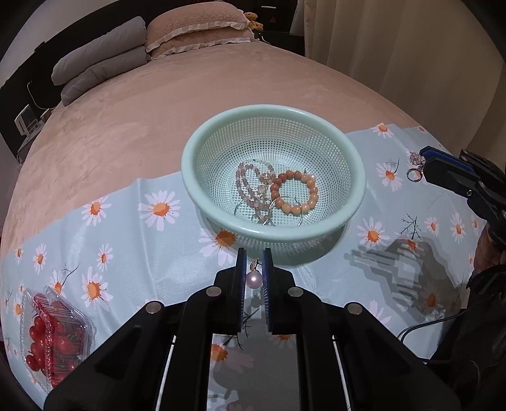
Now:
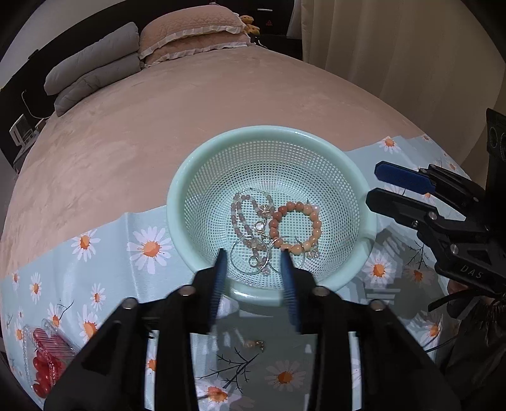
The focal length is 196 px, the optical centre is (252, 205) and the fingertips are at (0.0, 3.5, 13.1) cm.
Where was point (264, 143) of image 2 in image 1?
[266, 120]
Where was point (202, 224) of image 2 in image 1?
[210, 187]
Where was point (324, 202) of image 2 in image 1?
[320, 172]
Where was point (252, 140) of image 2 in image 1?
[255, 116]
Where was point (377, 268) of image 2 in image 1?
[371, 234]
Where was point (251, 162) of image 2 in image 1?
[254, 137]
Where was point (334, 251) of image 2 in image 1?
[329, 211]
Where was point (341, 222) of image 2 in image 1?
[333, 189]
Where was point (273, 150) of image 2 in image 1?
[274, 126]
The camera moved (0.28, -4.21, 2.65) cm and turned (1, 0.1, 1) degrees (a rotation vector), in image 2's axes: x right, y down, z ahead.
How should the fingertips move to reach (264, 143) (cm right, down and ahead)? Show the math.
In image 1: (266, 120)
Lens distortion: too large to triangulate
Depth by eye ≈ 24.5 cm
Right of the camera ≈ 1.5 cm
Down from the camera ≈ -8.1 cm
From the fingertips = (right, down, depth) − fingertips = (1.5, -8.1, 24.5) − (0.0, 3.5, 13.1) = (1.5, -11.6, 11.4) cm
Between the fingers? no
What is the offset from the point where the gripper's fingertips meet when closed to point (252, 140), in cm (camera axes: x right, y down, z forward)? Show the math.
In image 1: (255, 116)
Lens distortion: too large to triangulate
Depth by eye ≈ 23.9 cm
Right of the camera ≈ 0.0 cm
Down from the camera ≈ -8.3 cm
From the fingertips = (right, down, depth) − fingertips = (0.0, -8.3, 23.9) − (0.0, 3.5, 13.1) = (0.0, -11.8, 10.8) cm
Between the fingers? no
